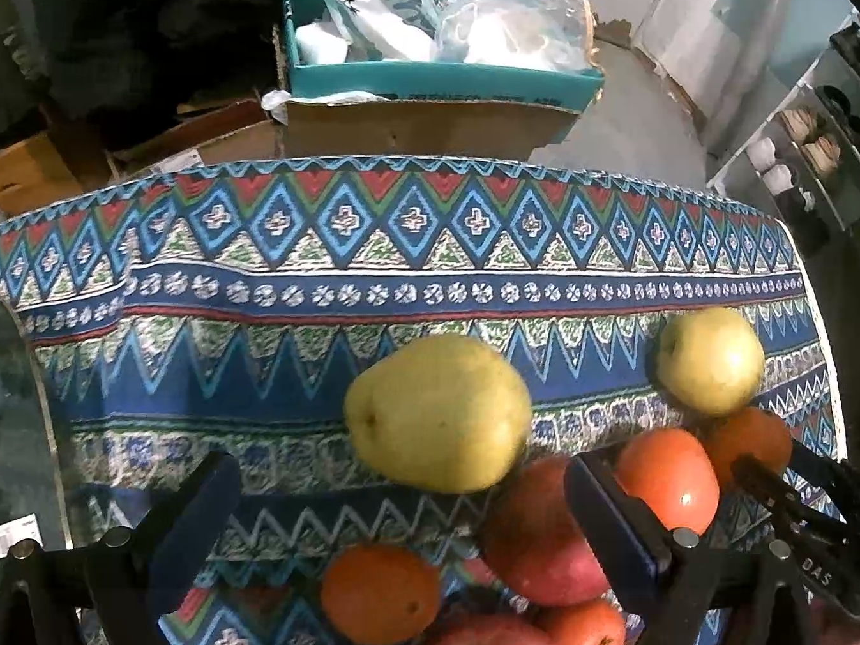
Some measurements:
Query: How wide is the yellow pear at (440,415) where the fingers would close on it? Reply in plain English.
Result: From the image, the width of the yellow pear at (440,415) is estimated at 2.6 inches.
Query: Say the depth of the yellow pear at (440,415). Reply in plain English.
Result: The camera's distance to the yellow pear at (440,415) comes out to 4.9 inches.
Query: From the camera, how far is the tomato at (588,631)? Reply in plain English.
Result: Looking through the camera, the tomato at (588,631) is about 4.9 inches away.
